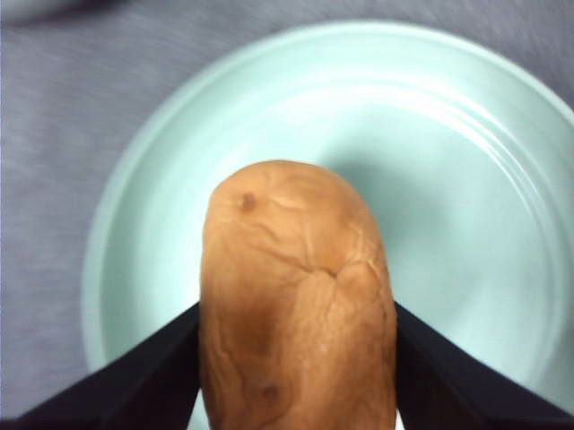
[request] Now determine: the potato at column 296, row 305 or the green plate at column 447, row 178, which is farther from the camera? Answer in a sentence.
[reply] Comparing the green plate at column 447, row 178 and the potato at column 296, row 305, the more distant object is the green plate.
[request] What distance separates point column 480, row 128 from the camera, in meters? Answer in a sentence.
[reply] Point column 480, row 128 is at a depth of 0.160 meters.
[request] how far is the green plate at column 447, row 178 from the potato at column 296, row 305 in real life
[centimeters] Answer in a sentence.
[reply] The distance of the potato at column 296, row 305 from the green plate at column 447, row 178 is about 10.2 centimeters.
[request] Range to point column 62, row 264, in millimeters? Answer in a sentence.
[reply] The camera sees point column 62, row 264 at a depth of 201 millimeters.
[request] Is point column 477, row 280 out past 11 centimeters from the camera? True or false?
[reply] true
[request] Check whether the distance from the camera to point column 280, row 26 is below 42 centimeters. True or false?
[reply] true
